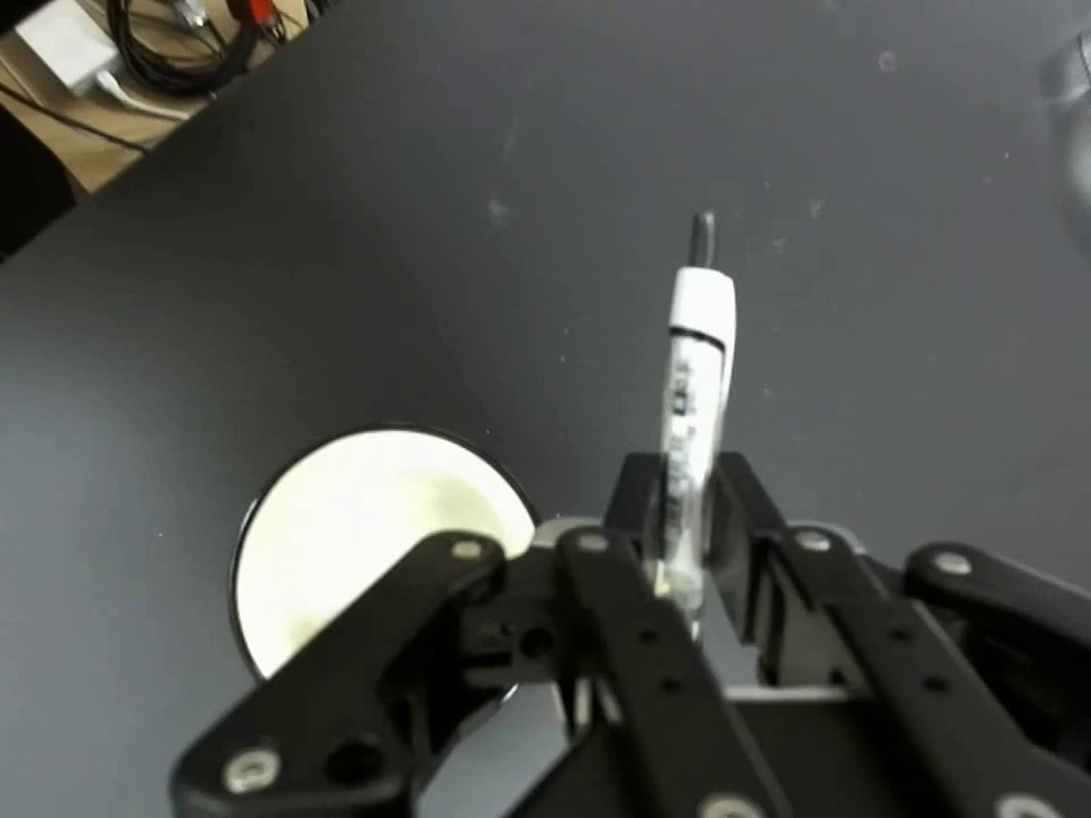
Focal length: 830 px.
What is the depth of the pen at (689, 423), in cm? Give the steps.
Physical size ≈ 1.2 cm
Endpoints: (663, 421), (723, 426)
Apparent size = √((723 − 663)² + (426 − 421)²) = 60 px
Depth = focal length × physical size ÷ apparent size = 830 × 1.2 ÷ 60 = 16.6 cm
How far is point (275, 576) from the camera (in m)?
0.246
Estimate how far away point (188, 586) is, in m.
0.323
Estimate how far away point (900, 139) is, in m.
0.400
